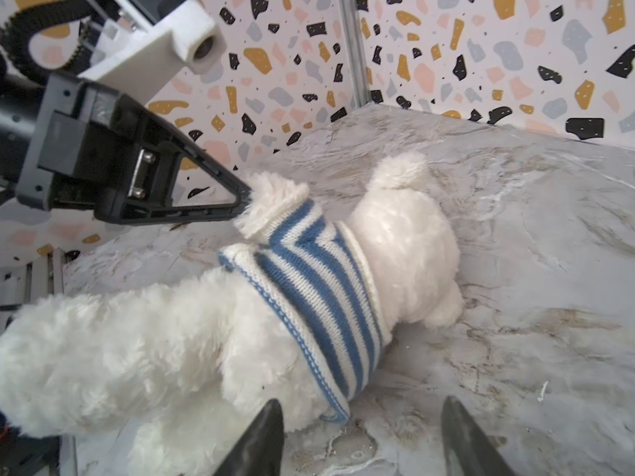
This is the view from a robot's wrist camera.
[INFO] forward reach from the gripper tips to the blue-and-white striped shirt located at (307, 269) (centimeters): 10.0
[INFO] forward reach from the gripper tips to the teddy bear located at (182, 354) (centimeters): 6.0
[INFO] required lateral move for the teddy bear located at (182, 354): left
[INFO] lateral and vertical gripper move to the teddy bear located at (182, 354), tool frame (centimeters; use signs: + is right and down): -9.4, 3.9
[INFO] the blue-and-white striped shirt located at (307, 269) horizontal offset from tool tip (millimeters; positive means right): -32
